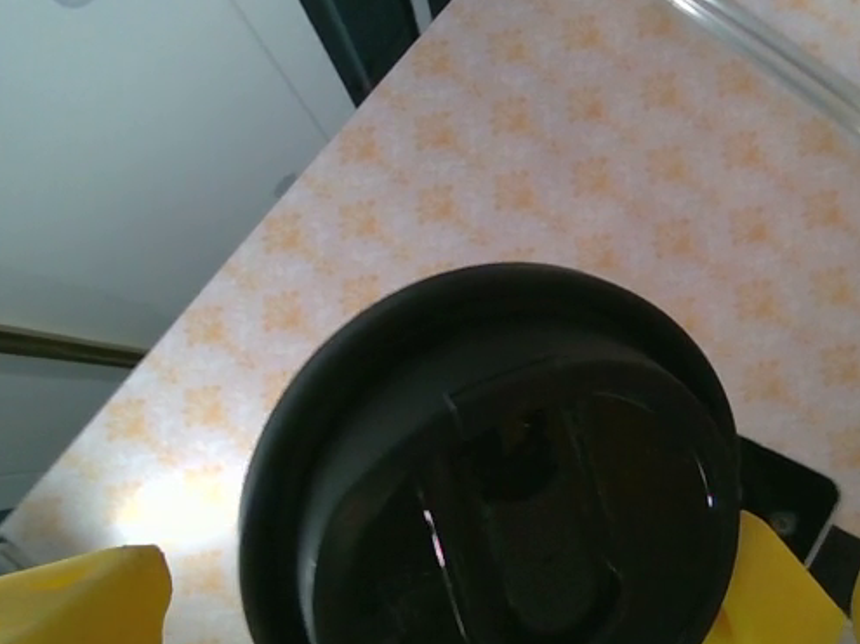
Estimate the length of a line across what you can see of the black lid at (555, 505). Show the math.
Physical size ≈ 7.8 cm
Endpoints: (244, 505), (735, 505)
Size in the image = 735 − 244 = 491 px
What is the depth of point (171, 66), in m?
1.65
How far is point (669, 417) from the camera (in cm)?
10.2
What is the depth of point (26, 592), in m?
0.08
